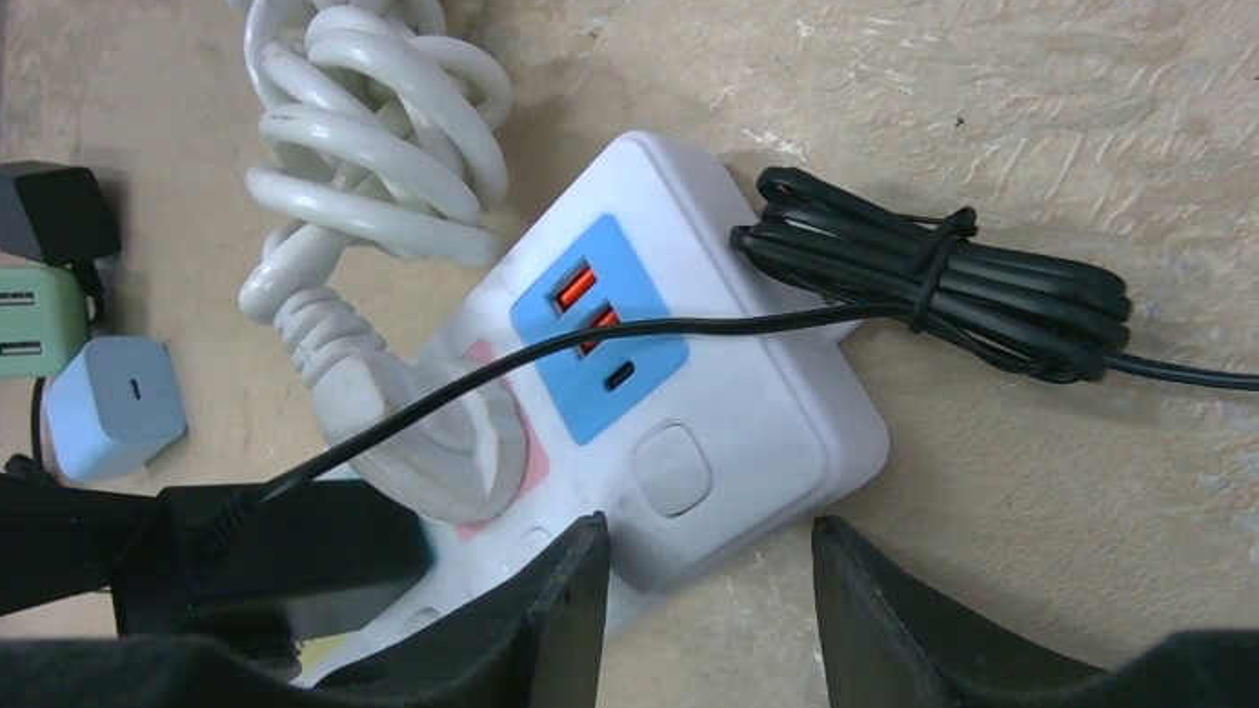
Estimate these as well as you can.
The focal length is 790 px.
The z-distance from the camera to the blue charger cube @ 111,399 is 11.0 inches.
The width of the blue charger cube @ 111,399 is 1.9 inches.
